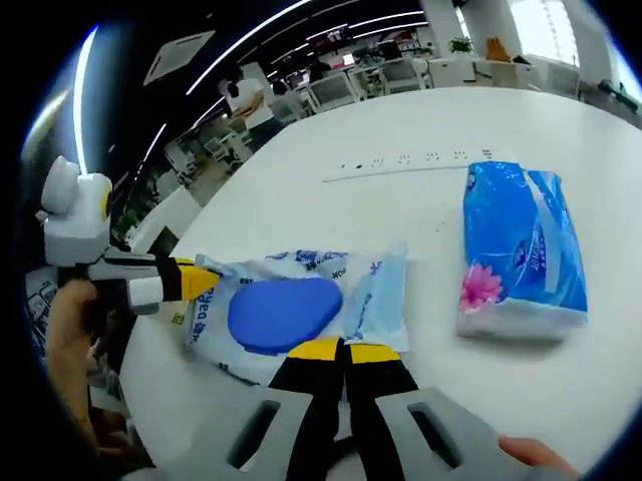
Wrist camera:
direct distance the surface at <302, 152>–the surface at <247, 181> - 16.8cm
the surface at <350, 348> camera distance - 9.3cm
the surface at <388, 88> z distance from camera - 193.9cm
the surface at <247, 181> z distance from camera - 50.7cm
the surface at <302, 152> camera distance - 48.0cm
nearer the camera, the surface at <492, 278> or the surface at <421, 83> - the surface at <492, 278>
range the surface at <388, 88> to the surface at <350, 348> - 268.1cm
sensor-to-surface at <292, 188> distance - 35.8cm
